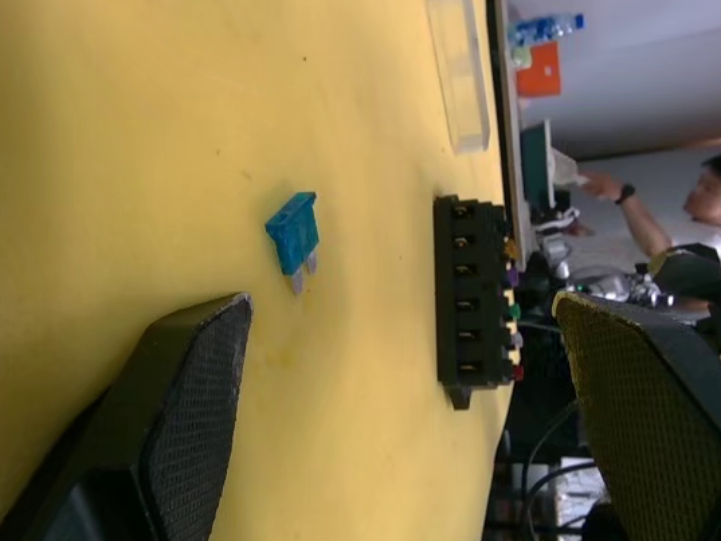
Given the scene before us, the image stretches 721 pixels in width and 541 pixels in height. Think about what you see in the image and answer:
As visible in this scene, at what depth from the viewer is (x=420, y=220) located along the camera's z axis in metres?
0.266

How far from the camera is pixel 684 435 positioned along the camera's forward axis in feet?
0.210

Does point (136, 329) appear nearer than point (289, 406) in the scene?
Yes

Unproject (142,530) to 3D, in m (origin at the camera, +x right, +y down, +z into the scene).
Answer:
(-0.025, 0.030, 0.059)

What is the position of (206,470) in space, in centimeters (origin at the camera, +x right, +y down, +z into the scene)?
(-2.2, 2.8, 7.4)

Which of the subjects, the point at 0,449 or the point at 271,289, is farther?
the point at 271,289

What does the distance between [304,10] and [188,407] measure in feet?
0.381

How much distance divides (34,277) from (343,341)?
0.302ft

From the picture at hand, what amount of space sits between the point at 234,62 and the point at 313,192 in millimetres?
35

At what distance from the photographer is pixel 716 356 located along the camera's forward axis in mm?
70

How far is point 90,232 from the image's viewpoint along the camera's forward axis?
73mm

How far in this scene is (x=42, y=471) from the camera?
2.43 inches

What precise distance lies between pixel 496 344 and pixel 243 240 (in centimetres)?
17.5

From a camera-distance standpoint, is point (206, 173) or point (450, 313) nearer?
point (206, 173)

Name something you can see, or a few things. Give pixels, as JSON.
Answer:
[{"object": "clear cover", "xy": [457, 69]}, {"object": "person", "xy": [696, 203]}]

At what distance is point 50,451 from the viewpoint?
6.4 cm

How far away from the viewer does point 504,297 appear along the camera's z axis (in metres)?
0.265

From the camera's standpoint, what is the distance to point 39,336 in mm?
66
